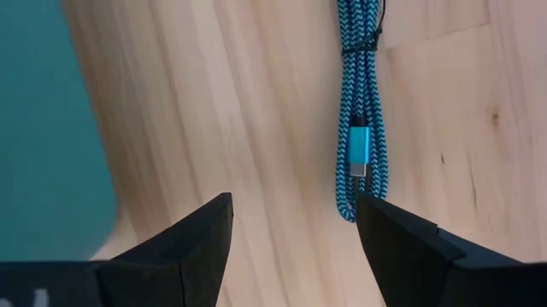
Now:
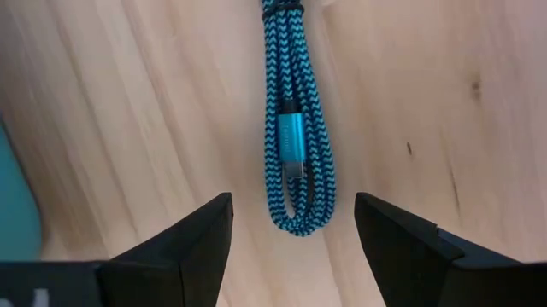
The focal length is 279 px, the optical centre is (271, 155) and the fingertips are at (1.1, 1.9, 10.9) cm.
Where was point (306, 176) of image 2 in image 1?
[366, 175]
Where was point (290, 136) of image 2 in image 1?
[358, 144]
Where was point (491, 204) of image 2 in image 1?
[500, 205]
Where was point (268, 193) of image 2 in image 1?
[338, 186]
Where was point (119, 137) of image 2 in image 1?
[200, 135]
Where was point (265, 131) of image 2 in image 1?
[339, 139]
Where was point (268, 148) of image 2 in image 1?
[341, 152]
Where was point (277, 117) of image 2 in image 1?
[349, 128]
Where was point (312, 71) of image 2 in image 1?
[379, 96]
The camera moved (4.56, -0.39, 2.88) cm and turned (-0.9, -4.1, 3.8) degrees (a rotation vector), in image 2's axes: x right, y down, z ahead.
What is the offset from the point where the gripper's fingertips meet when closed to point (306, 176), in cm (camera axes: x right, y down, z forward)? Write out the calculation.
In image 1: (366, 175)
Lens distortion: small
With the camera's turn undone = (366, 175) rotated by (0.9, 4.1, -3.8) degrees = (390, 164)
Parallax in x = 390 − 306 = 84 px
Pixels from centre = 390 − 271 = 119 px
Depth = (focal length × move right − pixels from centre × move ahead) ÷ parallax = (279 × 4.56 − 119 × 2.88) ÷ 84 = (1272.24 − 342.72) ÷ 84 = 929.52 ÷ 84 = 11.1 cm
Right of the camera = (x − centre x) × depth ÷ focal length = (306 − 271) × 11.1 ÷ 279 = 1.4 cm
Down from the camera = (y − centre y) × depth ÷ focal length = (176 − 155) × 11.1 ÷ 279 = 0.8 cm
Offset = (right, down, depth) − fingertips = (1.4, 0.8, 11.1) − (1.1, 1.9, 10.9) = (0.3, -1.1, 0.2) cm
Is that point where the fingertips would close? yes
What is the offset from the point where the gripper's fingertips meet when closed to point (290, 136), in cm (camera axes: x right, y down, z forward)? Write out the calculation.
In image 1: (358, 144)
Lens distortion: small
With the camera's turn undone = (358, 144) rotated by (0.9, 4.1, -3.8) degrees = (379, 133)
Parallax in x = 379 − 290 = 89 px
Pixels from centre = 379 − 271 = 108 px
Depth = (focal length × move right − pixels from centre × move ahead) ÷ parallax = (279 × 4.56 − 108 × 2.88) ÷ 89 = (1272.24 − 311.04) ÷ 89 = 961.2 ÷ 89 = 10.8 cm
Right of the camera = (x − centre x) × depth ÷ focal length = (290 − 271) × 10.8 ÷ 279 = 0.7 cm
Down from the camera = (y − centre y) × depth ÷ focal length = (136 − 155) × 10.8 ÷ 279 = -0.7 cm
Offset = (right, down, depth) − fingertips = (0.7, -0.7, 10.8) − (1.1, 1.9, 10.9) = (-0.4, -2.6, -0.1) cm
Is that point where the fingertips would close? no
